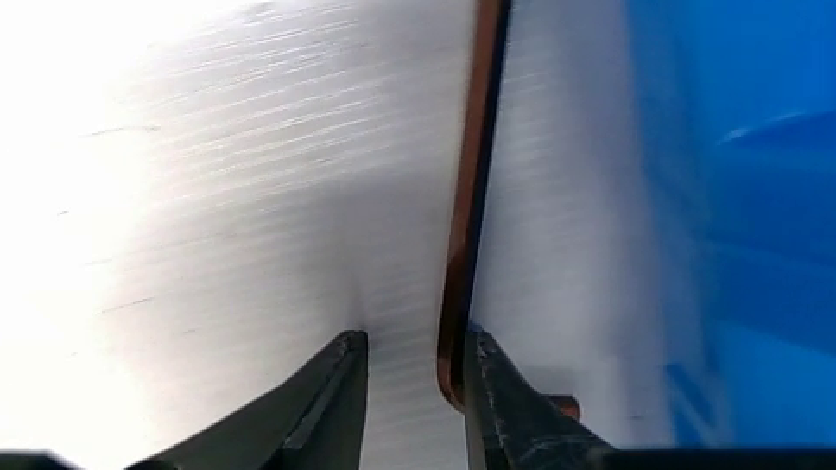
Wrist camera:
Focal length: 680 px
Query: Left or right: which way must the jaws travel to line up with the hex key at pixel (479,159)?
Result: right
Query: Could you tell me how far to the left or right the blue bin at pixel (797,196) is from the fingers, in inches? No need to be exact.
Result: right 2 in
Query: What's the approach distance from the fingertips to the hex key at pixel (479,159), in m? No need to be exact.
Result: around 0.02 m
